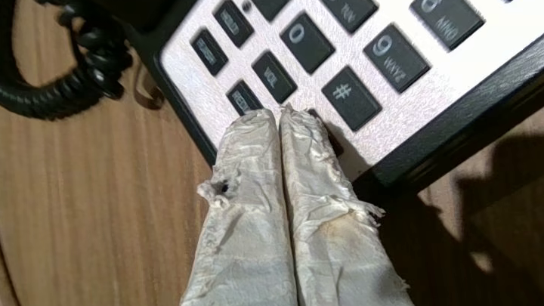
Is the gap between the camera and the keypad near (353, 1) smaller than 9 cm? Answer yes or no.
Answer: no
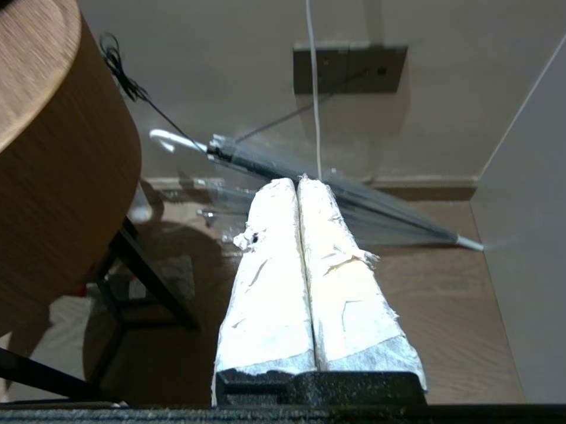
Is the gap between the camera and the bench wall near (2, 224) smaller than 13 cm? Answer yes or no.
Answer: no
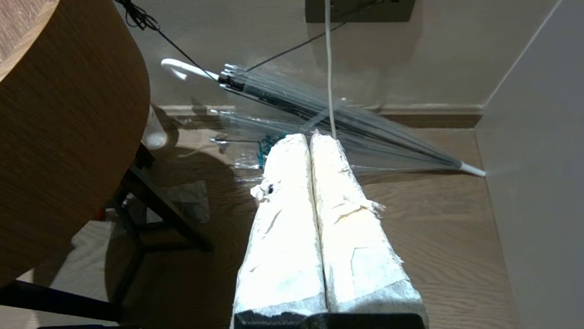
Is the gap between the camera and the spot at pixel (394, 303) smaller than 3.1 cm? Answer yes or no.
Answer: no
